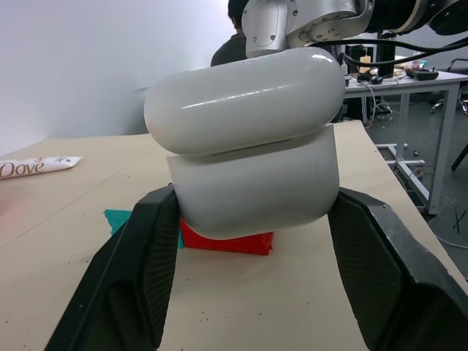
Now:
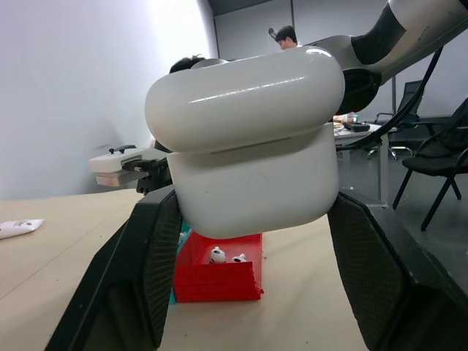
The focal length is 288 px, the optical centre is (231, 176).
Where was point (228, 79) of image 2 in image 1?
moved
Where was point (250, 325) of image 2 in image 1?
[253, 278]
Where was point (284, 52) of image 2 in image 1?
moved
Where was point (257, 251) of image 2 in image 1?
hidden
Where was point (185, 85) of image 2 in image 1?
moved
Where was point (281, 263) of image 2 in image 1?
hidden
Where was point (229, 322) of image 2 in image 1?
[232, 273]
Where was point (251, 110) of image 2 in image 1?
moved
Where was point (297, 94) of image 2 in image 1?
moved
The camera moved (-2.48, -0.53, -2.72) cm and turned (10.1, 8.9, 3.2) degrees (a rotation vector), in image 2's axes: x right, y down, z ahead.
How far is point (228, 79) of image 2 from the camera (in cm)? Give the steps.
Match in image 1: it moved, so can't triangulate
Depth by eye: about 7.5 cm
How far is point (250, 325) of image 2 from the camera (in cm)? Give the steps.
Match in image 1: (253, 278)
Lens distortion: small
Without the rotation = (253, 278) rotated by (-10.1, -8.9, -3.2) degrees = (216, 339)
Disparity in x = 216 - 250 = -34 px
Pixels from centre = 216 - 231 = -15 px
Depth = (focal length * move right - pixels from centre * move ahead) / disparity = (288 * (-2.48) - (-15) * (-2.72)) / (-34) = (-714.24 - 40.8) / (-34) = -755.04 / (-34) = 22.2 cm
